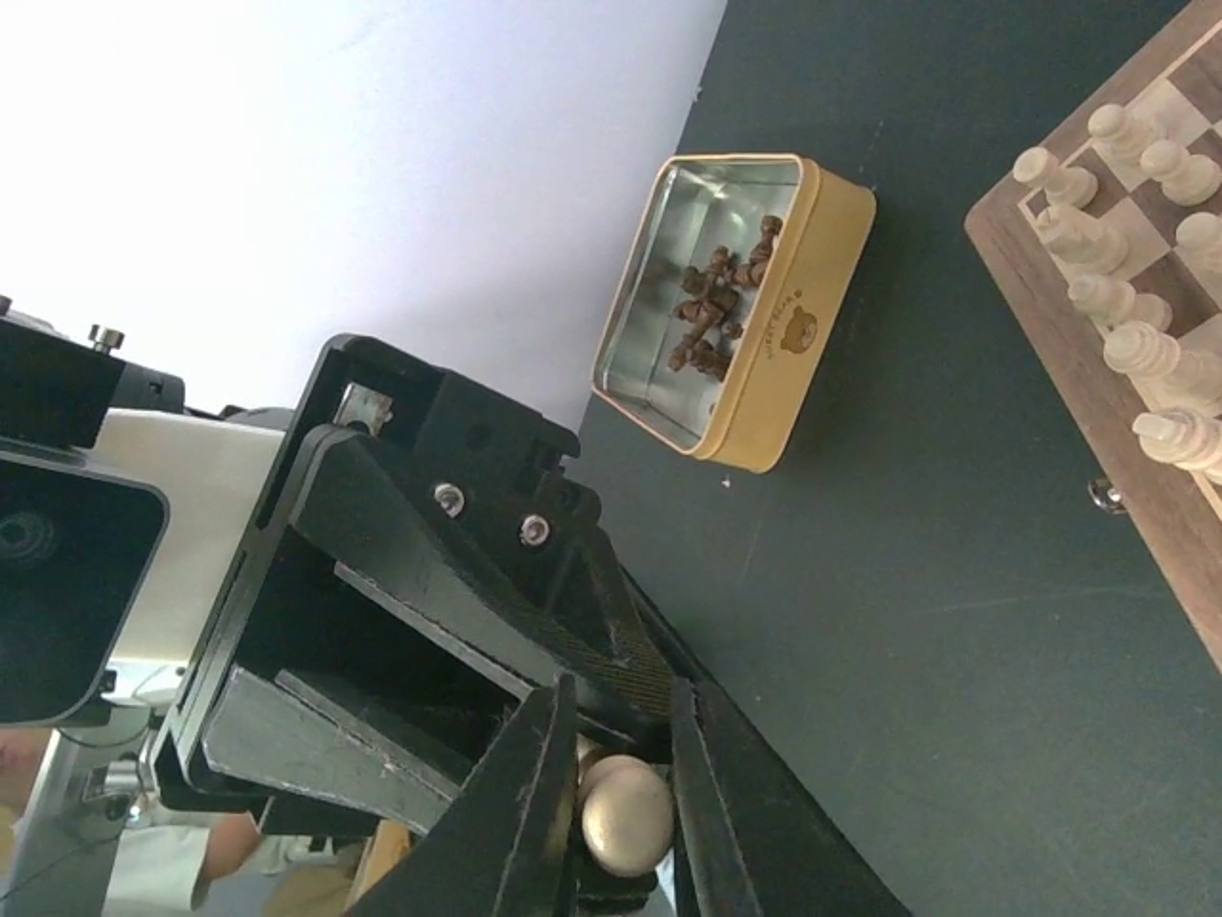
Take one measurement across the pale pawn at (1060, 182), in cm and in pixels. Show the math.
Actual span ≈ 3.4 cm
Edge pixels: (1016, 159), (1091, 198)
Apparent span = √((1091 − 1016)² + (198 − 159)²) = 85 px
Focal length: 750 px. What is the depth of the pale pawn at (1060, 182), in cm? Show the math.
Distance from the camera = focal length × actual span / apparent span = 750 × 3.4 / 85 = 30.0 cm
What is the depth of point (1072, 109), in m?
0.328
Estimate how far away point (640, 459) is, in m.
0.612
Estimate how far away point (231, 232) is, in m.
0.624
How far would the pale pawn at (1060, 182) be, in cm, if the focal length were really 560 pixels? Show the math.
Distance from the camera = focal length × actual span / apparent span = 560 × 3.4 / 85 = 22.4 cm
